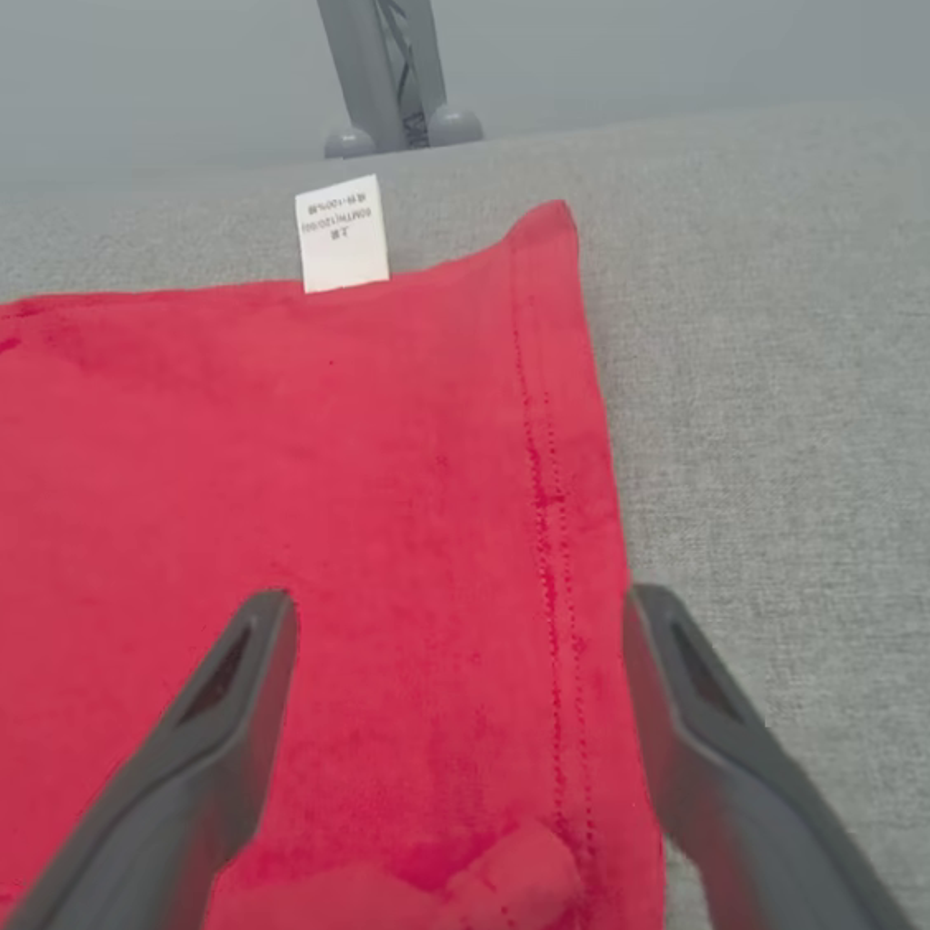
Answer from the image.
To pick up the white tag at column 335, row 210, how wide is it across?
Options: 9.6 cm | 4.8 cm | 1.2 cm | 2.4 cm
2.4 cm
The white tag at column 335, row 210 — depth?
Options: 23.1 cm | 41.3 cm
23.1 cm
